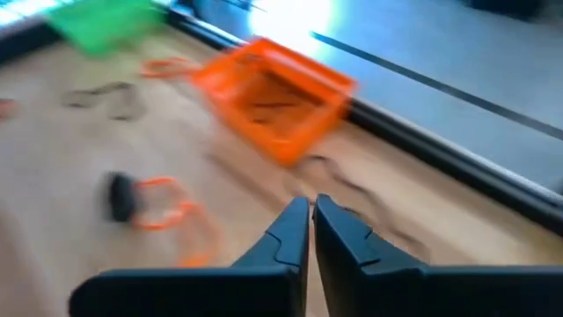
distance camera to pixel (289, 239) ... 6.8 cm
the orange basket at pixel (274, 97) depth estimate ... 36.1 cm
farther of pixel (185, 29) and pixel (270, 84) ... pixel (185, 29)
